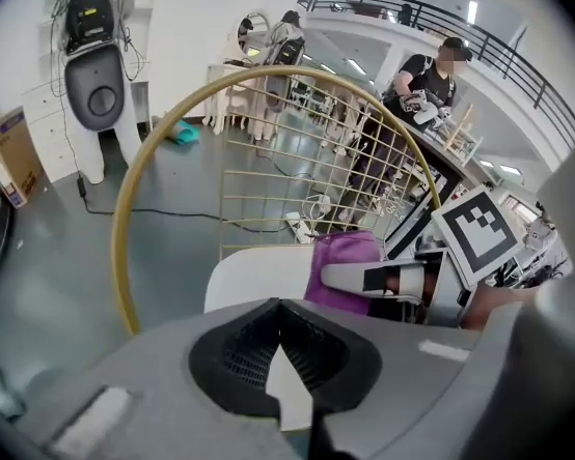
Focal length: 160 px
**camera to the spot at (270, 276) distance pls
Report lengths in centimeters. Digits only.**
24

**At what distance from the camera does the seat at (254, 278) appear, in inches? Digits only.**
9

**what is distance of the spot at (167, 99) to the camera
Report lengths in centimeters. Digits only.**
107

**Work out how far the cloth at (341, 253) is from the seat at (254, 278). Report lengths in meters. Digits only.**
0.13

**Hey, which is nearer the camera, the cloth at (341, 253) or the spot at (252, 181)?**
cloth at (341, 253)

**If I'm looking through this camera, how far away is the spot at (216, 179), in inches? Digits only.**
39

